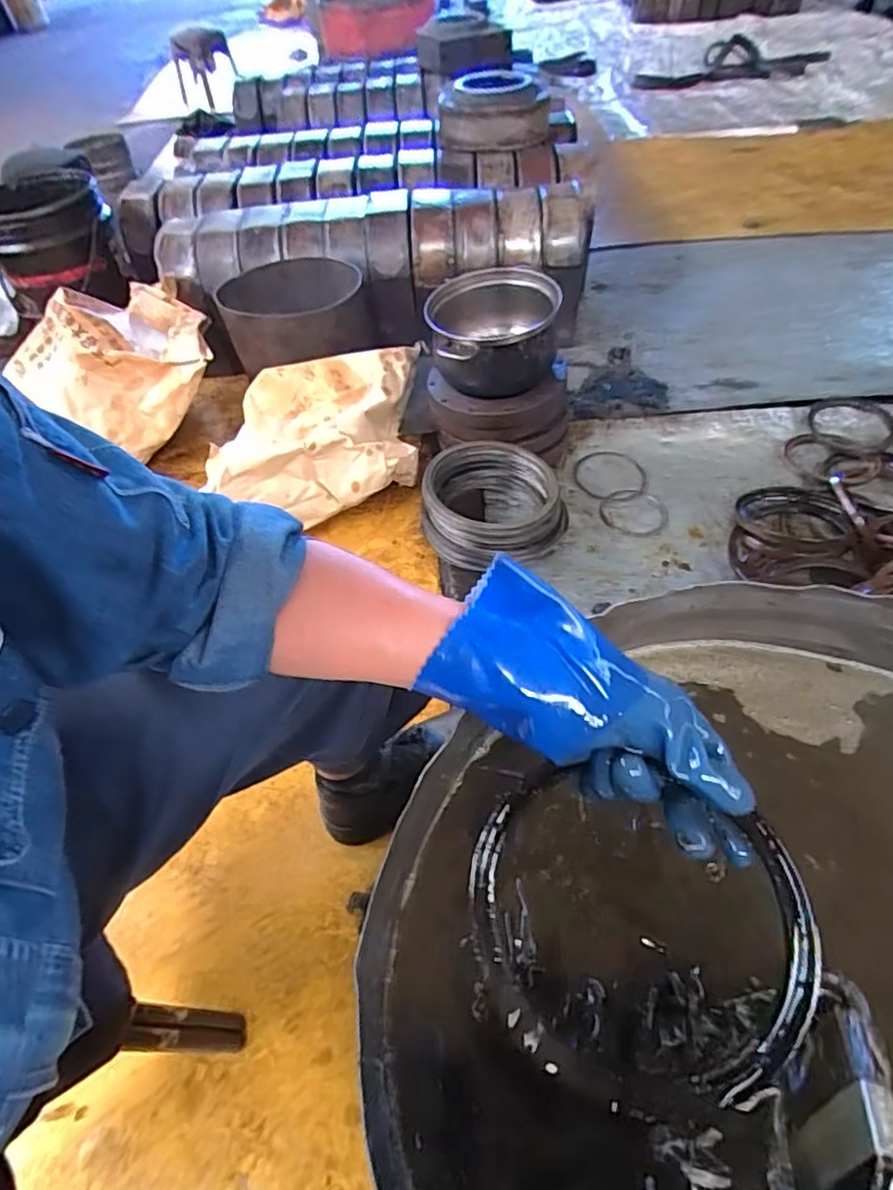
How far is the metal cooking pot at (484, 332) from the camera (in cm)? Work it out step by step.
Edge pixels: (423, 315), (559, 315)
Physical span ≈ 24.1 cm
Span in pixels = 559 - 423 = 136 px
Focal length ≈ 600 px
Depth = focal length * physical span / span in pixels = 600 * 24.1 / 136 = 106.3 cm
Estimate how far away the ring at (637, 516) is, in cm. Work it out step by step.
Edge pixels: (598, 513), (668, 513)
Physical span ≈ 12.5 cm
Span in pixels = 668 - 598 = 70 px
Depth = focal length * physical span / span in pixels = 600 * 12.5 / 70 = 107.1 cm
